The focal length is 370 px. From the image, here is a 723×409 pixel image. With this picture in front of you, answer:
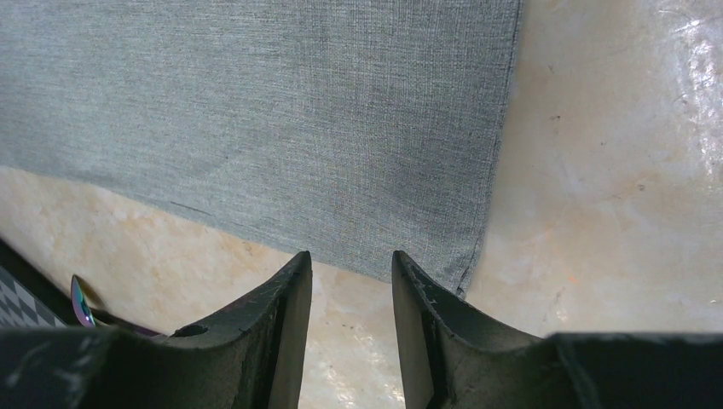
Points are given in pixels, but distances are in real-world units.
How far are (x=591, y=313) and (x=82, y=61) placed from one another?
1.010 feet

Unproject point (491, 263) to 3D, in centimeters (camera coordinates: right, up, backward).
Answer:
(5.7, -2.5, -16.3)

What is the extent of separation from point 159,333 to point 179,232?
0.565ft

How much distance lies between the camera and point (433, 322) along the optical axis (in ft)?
0.260

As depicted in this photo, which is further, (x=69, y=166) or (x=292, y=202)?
(x=69, y=166)

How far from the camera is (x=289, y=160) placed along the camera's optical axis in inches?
7.33

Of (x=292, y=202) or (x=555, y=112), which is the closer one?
(x=555, y=112)

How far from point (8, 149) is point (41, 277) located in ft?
0.658

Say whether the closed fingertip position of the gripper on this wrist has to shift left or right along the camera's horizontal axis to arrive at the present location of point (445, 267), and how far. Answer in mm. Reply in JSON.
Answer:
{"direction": "right", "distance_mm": 44}

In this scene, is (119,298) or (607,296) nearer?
(607,296)

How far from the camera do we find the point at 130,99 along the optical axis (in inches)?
8.64

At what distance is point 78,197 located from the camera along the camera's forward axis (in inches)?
12.45

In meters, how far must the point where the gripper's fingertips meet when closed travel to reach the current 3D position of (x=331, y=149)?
0.054

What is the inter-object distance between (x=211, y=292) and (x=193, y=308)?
0.134 feet

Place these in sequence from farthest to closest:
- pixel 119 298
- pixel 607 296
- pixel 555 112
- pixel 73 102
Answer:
pixel 119 298 → pixel 73 102 → pixel 607 296 → pixel 555 112

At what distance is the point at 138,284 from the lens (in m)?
0.342

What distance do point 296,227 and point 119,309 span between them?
311 millimetres

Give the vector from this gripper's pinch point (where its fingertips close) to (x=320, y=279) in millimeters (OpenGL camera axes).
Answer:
(-21, -23, -71)

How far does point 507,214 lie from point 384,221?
5.6 cm

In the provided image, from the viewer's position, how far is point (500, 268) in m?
0.162

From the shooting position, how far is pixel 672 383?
0.031 m

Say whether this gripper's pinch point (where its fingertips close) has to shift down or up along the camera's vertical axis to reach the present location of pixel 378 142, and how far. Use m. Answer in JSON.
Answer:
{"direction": "up", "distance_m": 0.048}

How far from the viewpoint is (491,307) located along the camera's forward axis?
174 millimetres

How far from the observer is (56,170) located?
0.308 metres

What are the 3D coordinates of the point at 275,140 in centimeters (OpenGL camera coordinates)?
(-4.3, 3.3, -18.4)

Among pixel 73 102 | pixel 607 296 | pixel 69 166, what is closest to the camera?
pixel 607 296

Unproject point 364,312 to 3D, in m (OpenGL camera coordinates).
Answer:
(0.002, -0.062, -0.217)
